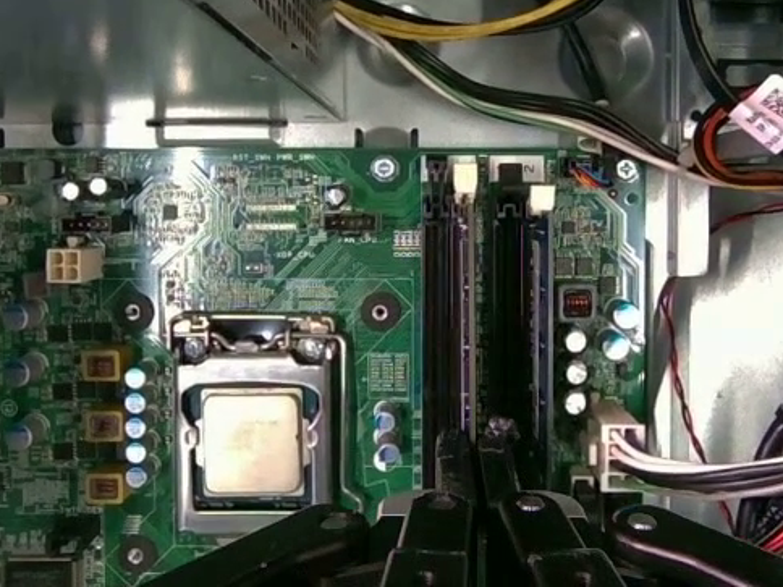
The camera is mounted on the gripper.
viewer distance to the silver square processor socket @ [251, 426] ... 0.189 m
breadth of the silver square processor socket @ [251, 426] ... 0.031 m
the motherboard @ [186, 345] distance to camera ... 0.191 m
